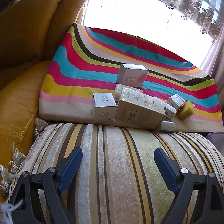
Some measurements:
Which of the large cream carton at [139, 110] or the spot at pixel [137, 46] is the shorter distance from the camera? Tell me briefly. Should be the large cream carton at [139, 110].
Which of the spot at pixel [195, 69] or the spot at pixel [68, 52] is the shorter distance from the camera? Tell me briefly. Should be the spot at pixel [68, 52].
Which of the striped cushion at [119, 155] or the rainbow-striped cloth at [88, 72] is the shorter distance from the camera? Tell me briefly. Should be the striped cushion.
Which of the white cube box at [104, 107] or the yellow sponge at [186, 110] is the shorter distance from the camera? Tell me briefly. Should be the white cube box.
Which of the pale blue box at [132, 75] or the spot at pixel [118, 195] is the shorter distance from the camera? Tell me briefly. Should be the spot at pixel [118, 195].
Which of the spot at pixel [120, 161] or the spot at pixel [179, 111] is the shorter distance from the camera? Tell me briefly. Should be the spot at pixel [120, 161].
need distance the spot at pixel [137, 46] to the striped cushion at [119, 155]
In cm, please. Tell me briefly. Straight line: 68.0 centimeters.
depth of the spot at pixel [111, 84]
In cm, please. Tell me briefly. Looks like 31.5 centimeters.
